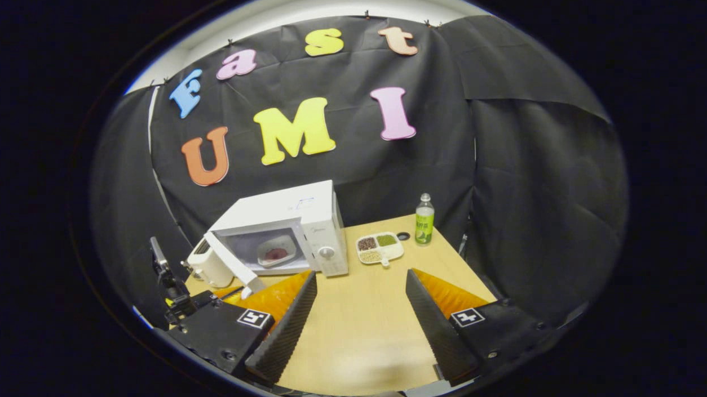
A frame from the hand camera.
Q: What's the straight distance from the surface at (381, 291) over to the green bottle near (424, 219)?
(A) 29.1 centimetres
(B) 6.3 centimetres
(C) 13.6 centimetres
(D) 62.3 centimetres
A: A
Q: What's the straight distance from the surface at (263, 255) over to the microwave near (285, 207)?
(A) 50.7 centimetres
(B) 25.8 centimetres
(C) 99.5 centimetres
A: B
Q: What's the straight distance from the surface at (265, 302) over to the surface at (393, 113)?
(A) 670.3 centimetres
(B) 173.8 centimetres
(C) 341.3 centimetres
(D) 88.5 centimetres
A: D
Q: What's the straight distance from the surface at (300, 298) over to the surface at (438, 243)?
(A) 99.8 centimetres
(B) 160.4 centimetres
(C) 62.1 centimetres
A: C
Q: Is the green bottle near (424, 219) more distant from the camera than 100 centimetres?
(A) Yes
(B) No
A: B
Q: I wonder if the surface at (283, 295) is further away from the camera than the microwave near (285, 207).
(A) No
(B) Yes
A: A
